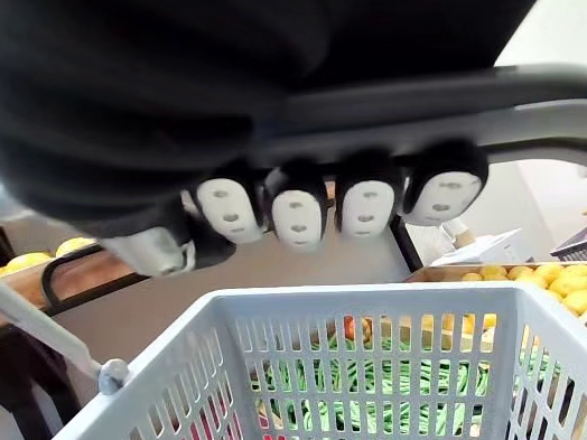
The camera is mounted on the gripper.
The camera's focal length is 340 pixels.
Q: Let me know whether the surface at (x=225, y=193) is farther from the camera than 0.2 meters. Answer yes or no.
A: no
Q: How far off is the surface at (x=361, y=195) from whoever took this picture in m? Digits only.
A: 0.082
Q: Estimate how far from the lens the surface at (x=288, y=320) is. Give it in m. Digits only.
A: 0.285
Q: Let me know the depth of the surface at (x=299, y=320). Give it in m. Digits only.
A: 0.284
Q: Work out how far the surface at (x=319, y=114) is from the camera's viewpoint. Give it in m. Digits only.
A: 0.071
